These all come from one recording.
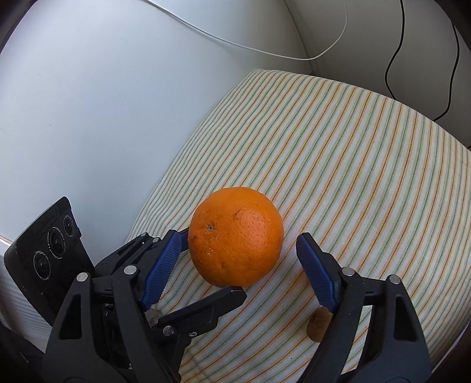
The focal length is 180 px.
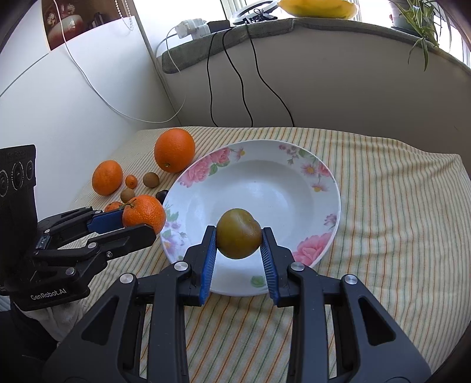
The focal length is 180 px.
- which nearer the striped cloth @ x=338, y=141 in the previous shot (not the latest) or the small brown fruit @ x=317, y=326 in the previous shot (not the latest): small brown fruit
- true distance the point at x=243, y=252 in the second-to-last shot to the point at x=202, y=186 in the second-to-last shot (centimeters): 11.0
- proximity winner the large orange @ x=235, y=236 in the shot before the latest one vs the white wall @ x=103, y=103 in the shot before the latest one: large orange
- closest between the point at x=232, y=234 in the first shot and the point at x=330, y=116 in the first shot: point at x=232, y=234 in the first shot
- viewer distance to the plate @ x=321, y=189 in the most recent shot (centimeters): 15.5
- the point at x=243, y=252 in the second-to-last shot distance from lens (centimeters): 9.3
